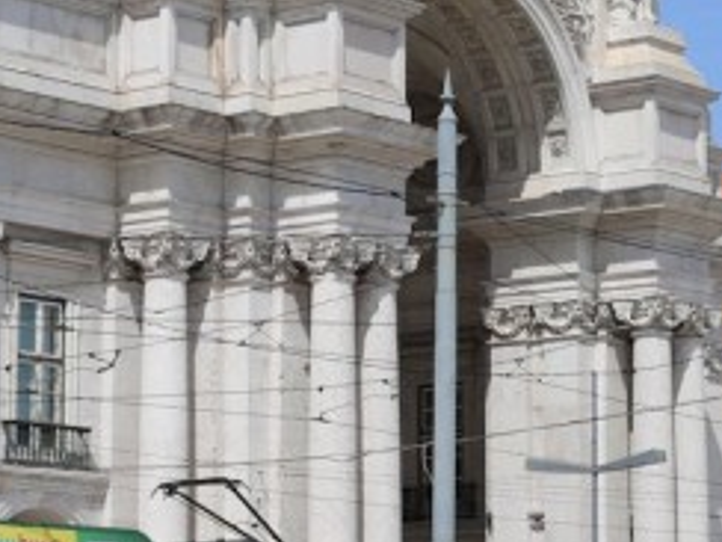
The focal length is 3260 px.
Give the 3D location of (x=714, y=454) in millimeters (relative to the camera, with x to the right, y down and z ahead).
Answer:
(7322, 3800, 67565)

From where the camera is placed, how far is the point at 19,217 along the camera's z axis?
52.1 meters

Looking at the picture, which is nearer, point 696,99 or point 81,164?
point 81,164

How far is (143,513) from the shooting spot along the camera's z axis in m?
53.0

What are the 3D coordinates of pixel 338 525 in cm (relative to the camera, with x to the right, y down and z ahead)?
(-37, 424, 5423)

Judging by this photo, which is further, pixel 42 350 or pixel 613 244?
pixel 613 244

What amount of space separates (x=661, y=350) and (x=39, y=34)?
49.7 feet

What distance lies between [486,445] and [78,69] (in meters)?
13.8

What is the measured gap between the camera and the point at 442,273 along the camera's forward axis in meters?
34.5

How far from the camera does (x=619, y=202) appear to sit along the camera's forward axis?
202ft

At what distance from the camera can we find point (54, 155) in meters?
52.7

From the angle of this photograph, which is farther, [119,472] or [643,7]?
[643,7]

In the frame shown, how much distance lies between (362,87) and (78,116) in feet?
17.2

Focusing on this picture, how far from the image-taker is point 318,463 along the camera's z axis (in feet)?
179

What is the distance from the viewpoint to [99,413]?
53.1 m

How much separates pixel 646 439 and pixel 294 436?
397 inches

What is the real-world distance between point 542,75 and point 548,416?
647 centimetres

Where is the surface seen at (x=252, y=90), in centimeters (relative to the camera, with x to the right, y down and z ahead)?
(-180, -302, 5440)

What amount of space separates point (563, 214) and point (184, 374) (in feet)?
35.7

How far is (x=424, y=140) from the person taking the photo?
183 feet

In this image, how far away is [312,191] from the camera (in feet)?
180
